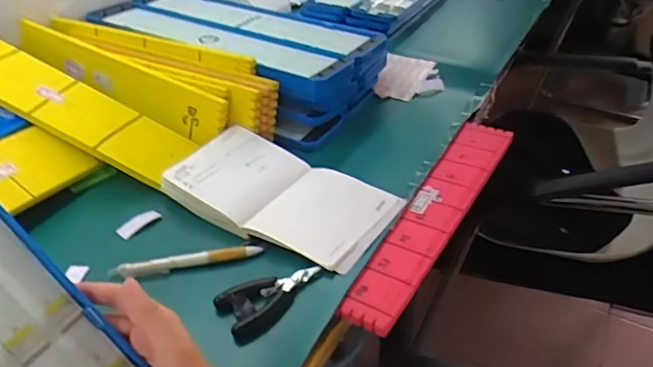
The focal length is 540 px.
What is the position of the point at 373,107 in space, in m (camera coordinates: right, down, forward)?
(0.070, -0.114, 0.809)

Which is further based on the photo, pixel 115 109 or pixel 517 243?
pixel 517 243

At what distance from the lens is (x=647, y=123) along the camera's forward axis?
3.692ft

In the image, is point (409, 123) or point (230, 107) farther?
point (409, 123)

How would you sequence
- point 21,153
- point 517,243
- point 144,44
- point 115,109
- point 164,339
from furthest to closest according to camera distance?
1. point 517,243
2. point 144,44
3. point 115,109
4. point 21,153
5. point 164,339

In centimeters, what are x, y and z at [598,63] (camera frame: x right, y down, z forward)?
(60.4, -26.7, 119.6)

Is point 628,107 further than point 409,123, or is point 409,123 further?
point 628,107

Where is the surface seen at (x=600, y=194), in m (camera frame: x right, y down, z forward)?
(0.409, 0.017, 0.805)

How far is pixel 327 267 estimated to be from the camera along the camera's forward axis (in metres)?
0.511

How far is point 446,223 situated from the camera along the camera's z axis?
1.849 feet

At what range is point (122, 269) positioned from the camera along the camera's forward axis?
1.752 feet

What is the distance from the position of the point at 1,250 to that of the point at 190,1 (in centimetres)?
69.2

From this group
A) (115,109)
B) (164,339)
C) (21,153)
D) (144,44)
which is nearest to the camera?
(164,339)

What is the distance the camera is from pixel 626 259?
0.930 m

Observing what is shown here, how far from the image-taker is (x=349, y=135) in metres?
0.771

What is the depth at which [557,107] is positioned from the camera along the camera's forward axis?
2370 millimetres

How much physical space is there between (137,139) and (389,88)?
1.217ft

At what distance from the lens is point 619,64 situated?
3.893 feet

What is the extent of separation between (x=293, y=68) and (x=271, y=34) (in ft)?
0.227

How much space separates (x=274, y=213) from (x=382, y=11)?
53.8 centimetres

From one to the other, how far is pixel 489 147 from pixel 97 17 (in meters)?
0.635

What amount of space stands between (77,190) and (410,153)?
453 millimetres

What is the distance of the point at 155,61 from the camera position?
74.1 cm
